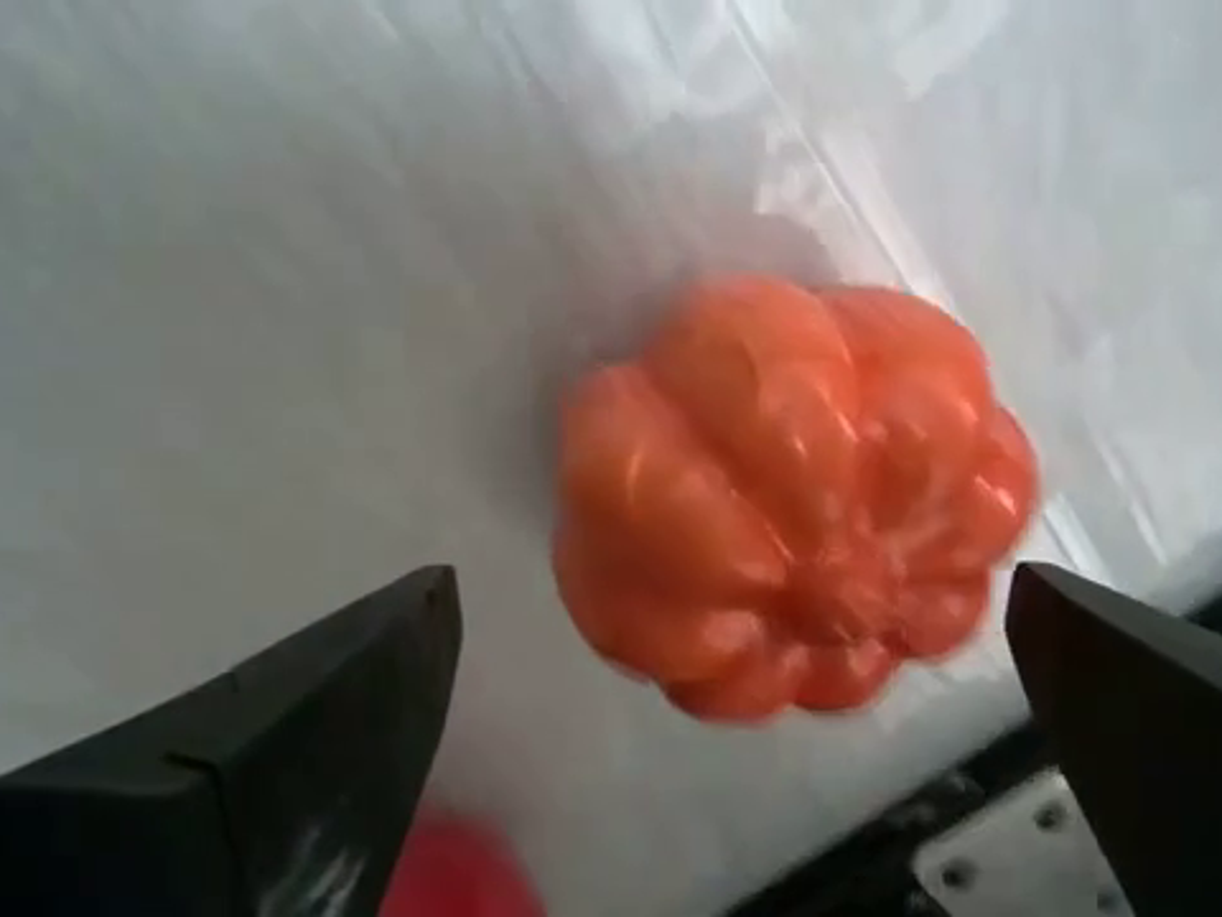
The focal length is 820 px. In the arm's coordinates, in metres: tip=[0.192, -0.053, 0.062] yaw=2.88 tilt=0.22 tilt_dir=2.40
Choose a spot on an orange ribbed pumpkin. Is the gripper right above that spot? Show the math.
Orange ribbed pumpkin: at (790, 497)
Going straight down, the gripper lands at: (726, 582)
Offset right in the image ~ 0.008 m
Offset up in the image ~ 0.012 m
Image right, in the arm's axes = (cos(yaw), sin(yaw)) = (cos(2.88), sin(2.88)) = (-0.966, 0.259)
Image up, in the arm's axes = (-sin(yaw), cos(yaw)) = (-0.259, -0.966)
Move = offset right * image right + offset up * image up = 0.008 * (-0.966, 0.259) + 0.012 * (-0.259, -0.966) = (-0.011, -0.010) m
Goal = tip + move = (0.192, -0.053) + (-0.011, -0.010) = (0.181, -0.063) m
Length of the move = sqrt((-0.011)**2 + (-0.010)**2) = 0.015 m
Lined up (within 0.02 m)? 0.015 < 0.02, so yes
